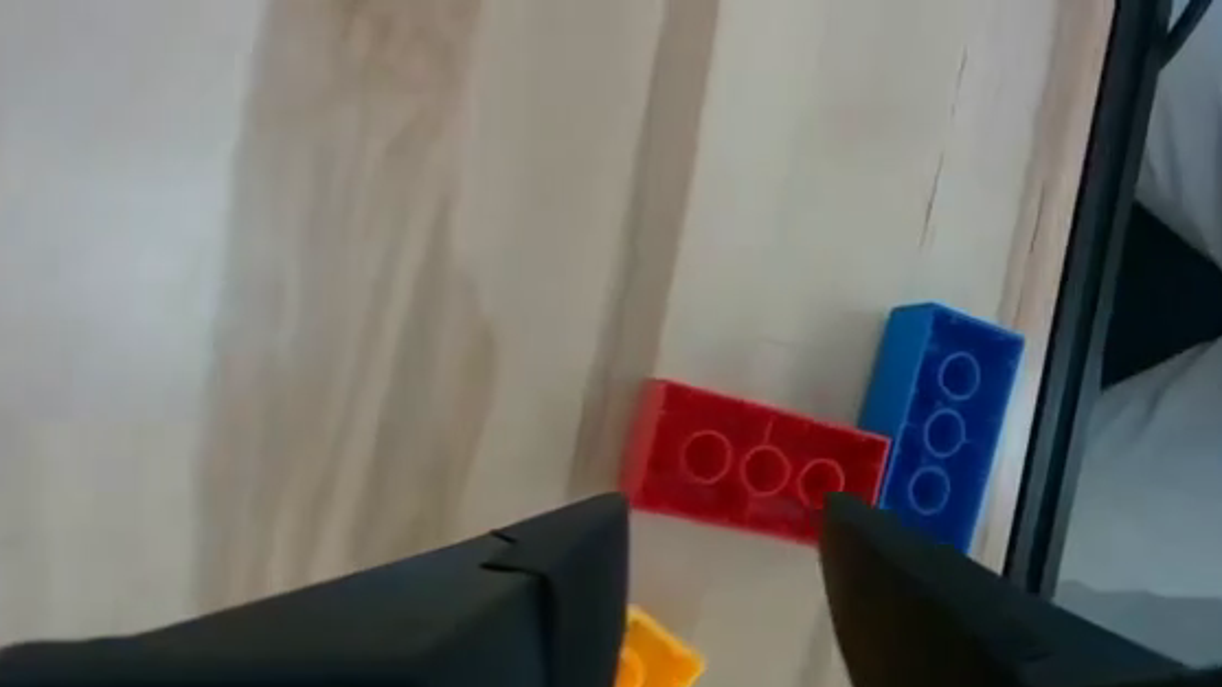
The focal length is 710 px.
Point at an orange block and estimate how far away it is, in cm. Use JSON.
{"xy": [659, 666], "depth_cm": 17.7}
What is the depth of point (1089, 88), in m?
0.225
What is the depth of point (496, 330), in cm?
17.8
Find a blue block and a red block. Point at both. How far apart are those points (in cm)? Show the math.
Blue block: at (946, 358), depth ≈ 19.5 cm
Red block: at (736, 464), depth ≈ 17.8 cm
Offset in the image plane ≈ 6.6 cm
Depth offset = 19.5 − 17.8 = 1.7 cm
Distance = √(offset in the image plane² + depth offset²) = √(6.6² + 1.7²) = 6.8 cm
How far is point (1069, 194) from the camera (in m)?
0.225
